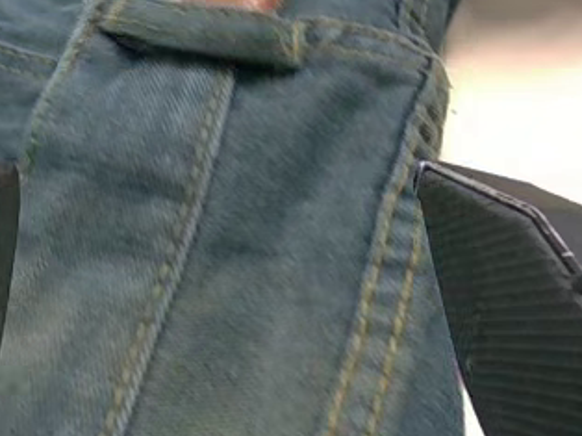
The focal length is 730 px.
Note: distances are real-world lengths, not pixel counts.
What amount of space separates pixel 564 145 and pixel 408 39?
0.172 ft

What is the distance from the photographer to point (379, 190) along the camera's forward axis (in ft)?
0.622

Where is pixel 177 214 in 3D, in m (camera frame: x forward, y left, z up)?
(0.179, 0.028, 0.001)

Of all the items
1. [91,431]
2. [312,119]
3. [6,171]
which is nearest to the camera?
[6,171]

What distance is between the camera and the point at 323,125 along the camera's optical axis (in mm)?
196

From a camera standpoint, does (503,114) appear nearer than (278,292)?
No

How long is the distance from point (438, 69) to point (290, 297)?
8.5cm

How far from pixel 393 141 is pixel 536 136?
1.86 inches

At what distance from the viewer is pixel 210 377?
16.0 centimetres

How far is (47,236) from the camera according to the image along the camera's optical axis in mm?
173

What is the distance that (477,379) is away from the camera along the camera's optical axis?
0.089 m

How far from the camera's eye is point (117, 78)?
201 millimetres

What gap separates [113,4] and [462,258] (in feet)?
0.502

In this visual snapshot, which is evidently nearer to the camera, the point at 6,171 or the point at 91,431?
the point at 6,171

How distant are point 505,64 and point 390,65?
4.9cm

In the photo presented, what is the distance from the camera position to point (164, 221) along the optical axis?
17.7cm

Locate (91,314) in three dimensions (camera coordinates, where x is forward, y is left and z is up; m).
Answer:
(0.164, 0.046, -0.022)

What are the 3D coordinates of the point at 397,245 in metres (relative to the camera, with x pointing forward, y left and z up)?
(0.183, -0.025, -0.006)

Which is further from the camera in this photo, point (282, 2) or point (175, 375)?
point (282, 2)

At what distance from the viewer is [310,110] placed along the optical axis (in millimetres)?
197

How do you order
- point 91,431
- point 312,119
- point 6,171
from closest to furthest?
1. point 6,171
2. point 91,431
3. point 312,119

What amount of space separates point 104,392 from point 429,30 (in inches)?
5.74

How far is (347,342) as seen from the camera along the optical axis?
170mm
